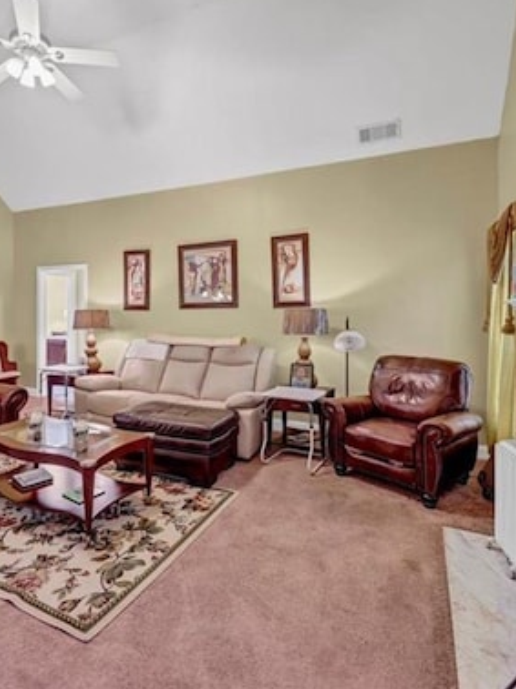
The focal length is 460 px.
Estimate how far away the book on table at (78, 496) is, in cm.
285.9
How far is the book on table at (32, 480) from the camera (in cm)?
301.9
